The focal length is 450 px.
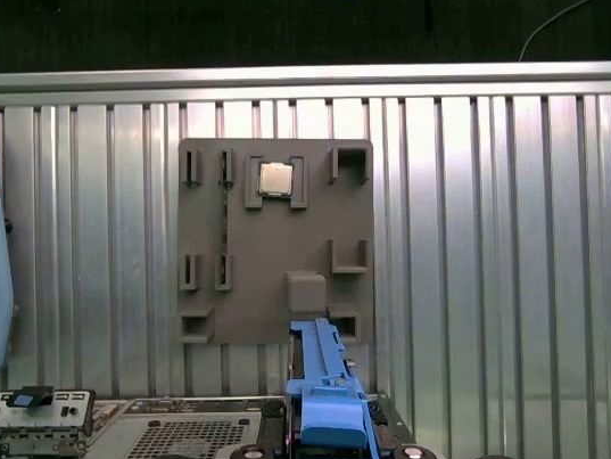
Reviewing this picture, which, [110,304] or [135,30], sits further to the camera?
[135,30]

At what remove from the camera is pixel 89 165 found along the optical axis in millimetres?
479

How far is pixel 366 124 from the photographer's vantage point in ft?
1.619

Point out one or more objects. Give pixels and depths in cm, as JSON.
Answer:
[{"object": "slatted metal counter", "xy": [503, 236], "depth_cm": 49.2}, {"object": "small square processor chip", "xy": [278, 178], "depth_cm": 46.4}]

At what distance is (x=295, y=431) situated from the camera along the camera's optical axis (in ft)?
0.395

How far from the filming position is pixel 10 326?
440mm

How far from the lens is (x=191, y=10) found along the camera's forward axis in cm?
131.3

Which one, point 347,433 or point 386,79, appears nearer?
point 347,433

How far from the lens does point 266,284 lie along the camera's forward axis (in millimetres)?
473

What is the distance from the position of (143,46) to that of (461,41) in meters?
0.940

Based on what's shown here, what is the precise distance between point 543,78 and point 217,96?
361mm

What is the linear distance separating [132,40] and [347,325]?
3.948 ft

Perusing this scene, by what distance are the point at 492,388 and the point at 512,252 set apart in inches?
5.88

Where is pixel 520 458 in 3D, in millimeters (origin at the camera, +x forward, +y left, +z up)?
(486, -233, -247)

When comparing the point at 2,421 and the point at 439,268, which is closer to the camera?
the point at 2,421

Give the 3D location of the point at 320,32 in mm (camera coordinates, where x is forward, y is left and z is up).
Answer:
(1325, -44, 581)

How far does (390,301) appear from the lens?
0.486 metres

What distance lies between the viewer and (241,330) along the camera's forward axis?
0.472 m
